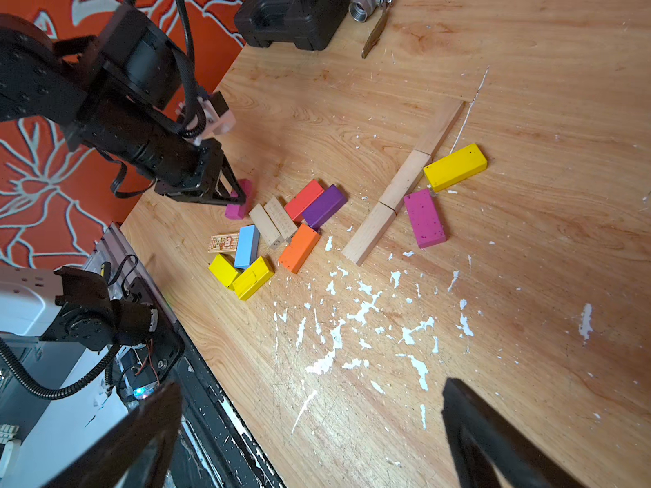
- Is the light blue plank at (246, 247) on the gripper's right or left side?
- left
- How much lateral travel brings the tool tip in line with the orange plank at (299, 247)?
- left by 0.8 inches
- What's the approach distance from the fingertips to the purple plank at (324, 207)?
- 11.4 inches
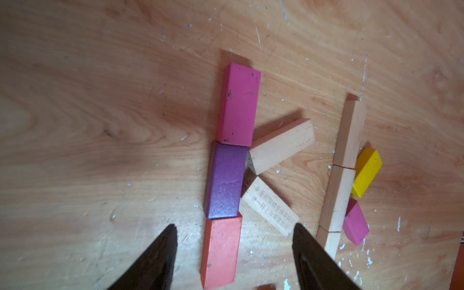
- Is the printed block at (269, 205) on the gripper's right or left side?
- right
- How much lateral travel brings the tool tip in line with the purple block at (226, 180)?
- left by 0.3 inches
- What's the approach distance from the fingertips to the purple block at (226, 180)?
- 1.8 inches
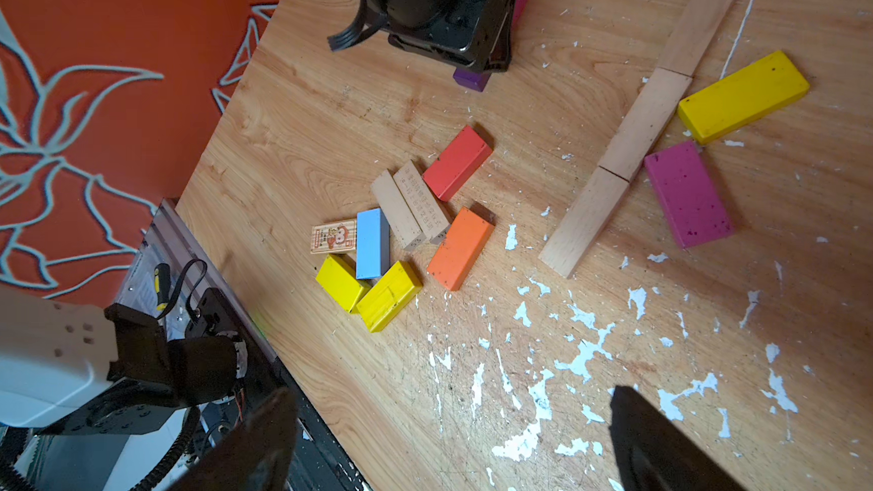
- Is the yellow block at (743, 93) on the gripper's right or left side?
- right
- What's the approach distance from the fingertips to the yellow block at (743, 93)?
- 6.4 inches
